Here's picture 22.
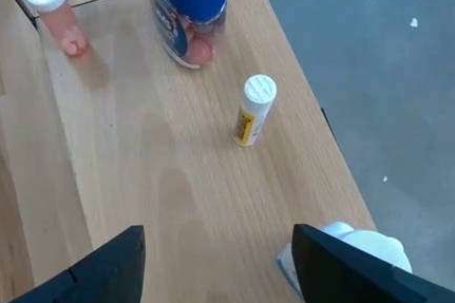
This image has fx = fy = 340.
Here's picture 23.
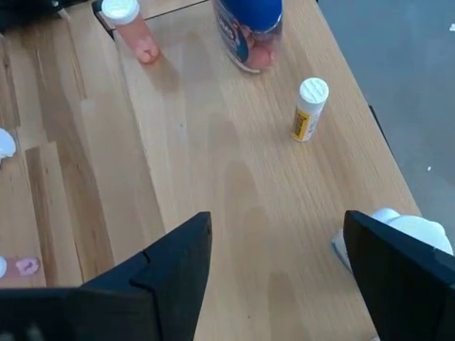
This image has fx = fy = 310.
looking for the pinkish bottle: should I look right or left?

Left.

